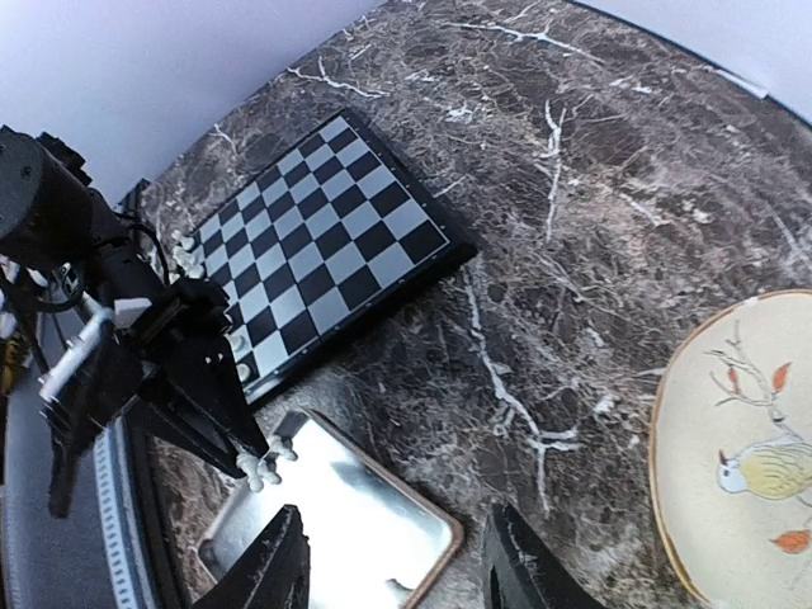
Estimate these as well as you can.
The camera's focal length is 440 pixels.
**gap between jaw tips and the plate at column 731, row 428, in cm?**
Roughly 22.5 cm.

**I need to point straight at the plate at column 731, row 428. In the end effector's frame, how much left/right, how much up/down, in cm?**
The gripper should go 19.9 cm right and 6.3 cm down.

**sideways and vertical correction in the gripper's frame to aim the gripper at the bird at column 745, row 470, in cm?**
In the gripper's own frame, pointing the fingers straight at the bird at column 745, row 470 calls for a shift of 20.3 cm right and 7.8 cm down.

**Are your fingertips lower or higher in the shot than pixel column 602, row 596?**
In the shot, the fingertips appear higher than pixel column 602, row 596.

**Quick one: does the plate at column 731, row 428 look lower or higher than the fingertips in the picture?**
In the picture, the plate at column 731, row 428 appears higher than the fingertips.

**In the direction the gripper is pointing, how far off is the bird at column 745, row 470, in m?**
Around 0.063 m to go.

